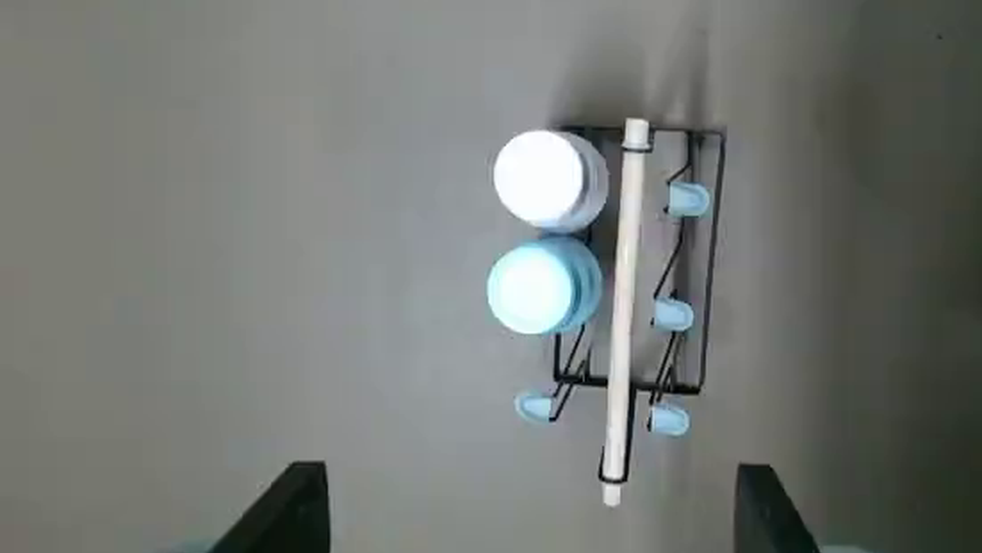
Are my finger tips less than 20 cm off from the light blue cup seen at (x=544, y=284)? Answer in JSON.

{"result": false}

